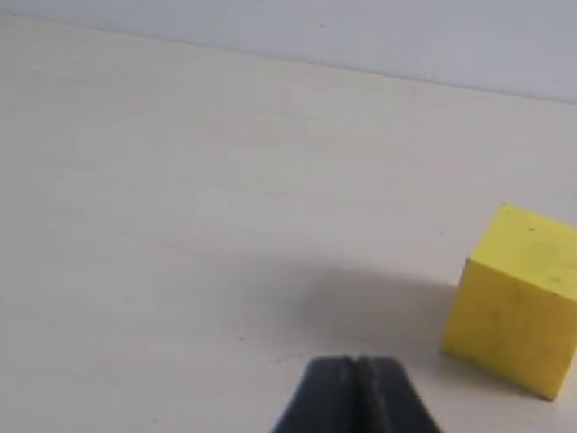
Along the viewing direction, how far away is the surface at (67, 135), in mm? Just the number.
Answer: 535
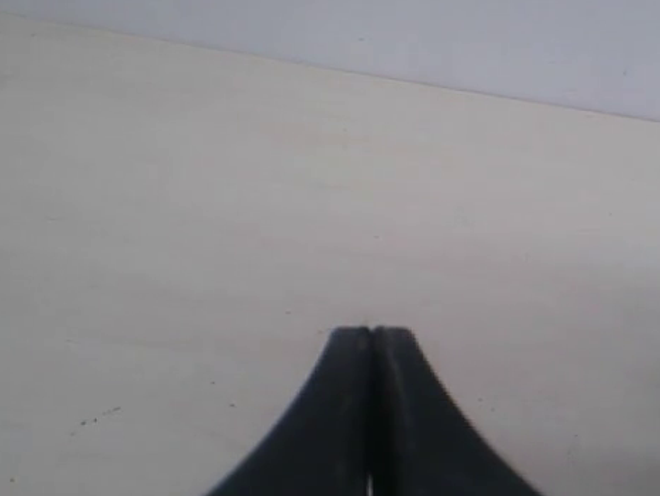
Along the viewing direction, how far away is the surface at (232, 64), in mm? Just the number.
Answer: 646
